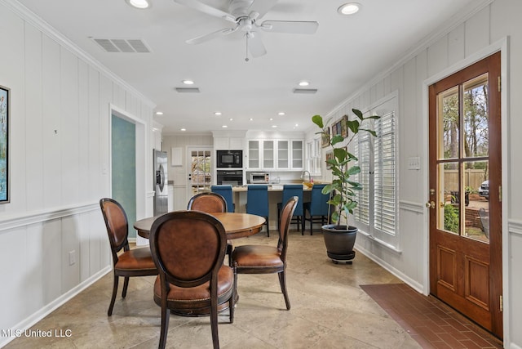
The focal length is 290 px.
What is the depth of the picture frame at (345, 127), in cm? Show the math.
Edge pixels: (345, 114), (345, 137)
True span ≈ 38.8 cm
Span in pixels = 137 - 114 = 23 px
Depth = focal length · true span / span in pixels = 290 · 38.8 / 23 = 489.2 cm
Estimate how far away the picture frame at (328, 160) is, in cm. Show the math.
Edge pixels: (329, 150), (329, 170)
True span ≈ 38.6 cm
Span in pixels = 170 - 150 = 20 px
Depth = focal length · true span / span in pixels = 290 · 38.6 / 20 = 559.7 cm
